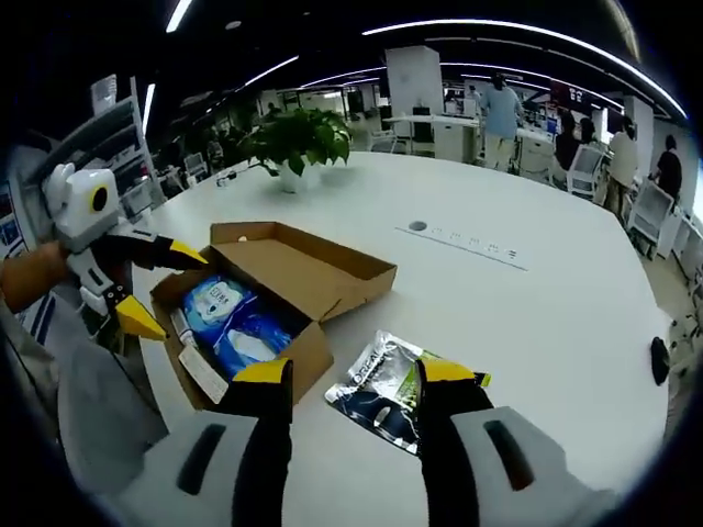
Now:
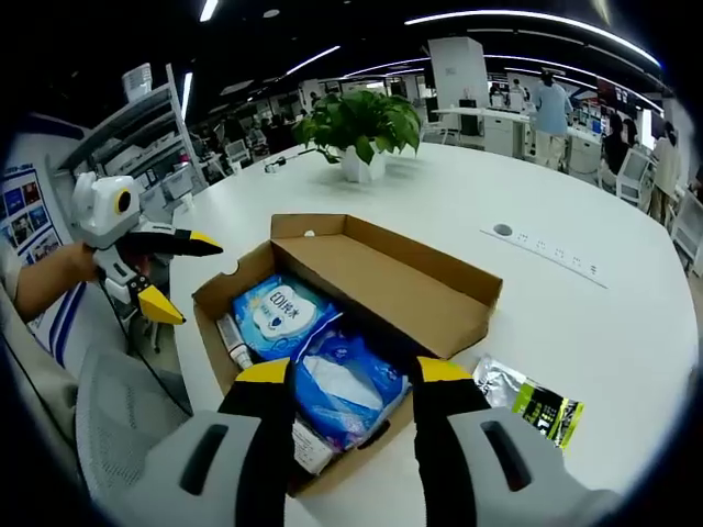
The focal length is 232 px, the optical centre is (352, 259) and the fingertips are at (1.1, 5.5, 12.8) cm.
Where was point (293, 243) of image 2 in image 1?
[228, 246]
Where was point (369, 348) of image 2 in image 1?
[276, 323]
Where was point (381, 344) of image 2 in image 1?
[284, 318]
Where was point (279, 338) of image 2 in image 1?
[213, 321]
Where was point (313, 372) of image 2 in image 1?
[234, 342]
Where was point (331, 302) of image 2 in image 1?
[250, 290]
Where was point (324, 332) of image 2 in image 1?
[246, 313]
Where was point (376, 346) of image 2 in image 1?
[280, 321]
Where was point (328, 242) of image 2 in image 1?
[257, 244]
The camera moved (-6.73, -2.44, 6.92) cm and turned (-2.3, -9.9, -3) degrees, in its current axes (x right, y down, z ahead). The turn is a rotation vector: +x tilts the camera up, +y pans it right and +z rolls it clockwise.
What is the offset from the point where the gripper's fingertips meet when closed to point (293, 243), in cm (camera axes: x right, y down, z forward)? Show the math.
In image 1: (228, 246)
Lens distortion: too large to triangulate
Depth ≈ 33.8 cm
Right of the camera ≈ -8.8 cm
Down from the camera ≈ -2.4 cm
From the fingertips = (right, down, depth) − fingertips = (-8.8, -2.4, 33.8) − (1.1, 5.5, 12.8) = (-9.9, -7.9, 21.0) cm
Between the fingers? no
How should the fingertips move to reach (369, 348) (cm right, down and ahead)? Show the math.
In image 1: (276, 323)
Lens distortion: too large to triangulate
Depth ≈ 21.3 cm
Right of the camera ≈ 1.6 cm
Down from the camera ≈ 8.7 cm
From the fingertips = (right, down, depth) − fingertips = (1.6, 8.7, 21.3) − (1.1, 5.5, 12.8) = (0.5, 3.2, 8.5) cm
Between the fingers? no
